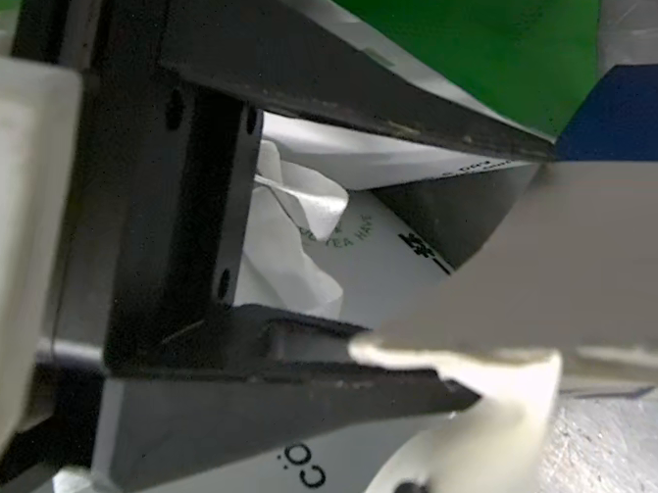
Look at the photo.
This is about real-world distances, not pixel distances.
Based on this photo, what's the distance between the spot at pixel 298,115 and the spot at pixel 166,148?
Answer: 1.0 inches
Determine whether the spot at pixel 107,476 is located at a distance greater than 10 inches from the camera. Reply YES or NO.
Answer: NO
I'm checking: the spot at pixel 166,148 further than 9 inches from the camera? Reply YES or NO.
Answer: NO
